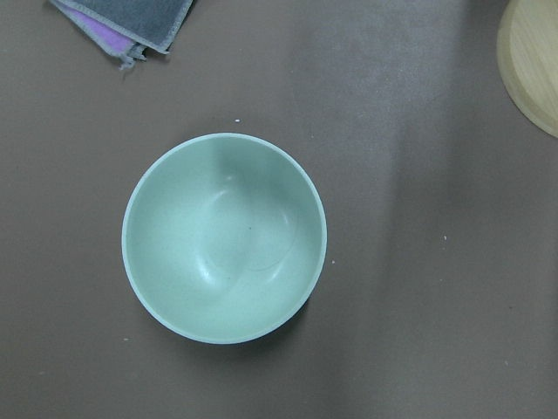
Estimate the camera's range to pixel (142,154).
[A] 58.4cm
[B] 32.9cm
[B]
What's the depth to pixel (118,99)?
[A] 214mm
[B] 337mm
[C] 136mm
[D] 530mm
[B]
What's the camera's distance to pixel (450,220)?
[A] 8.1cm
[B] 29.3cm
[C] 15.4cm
[B]
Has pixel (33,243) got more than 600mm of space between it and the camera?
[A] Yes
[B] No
[B]
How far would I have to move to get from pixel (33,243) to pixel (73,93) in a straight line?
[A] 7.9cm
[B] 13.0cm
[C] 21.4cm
[B]
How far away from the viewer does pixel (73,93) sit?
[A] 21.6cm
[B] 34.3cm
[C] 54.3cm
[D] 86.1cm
[B]
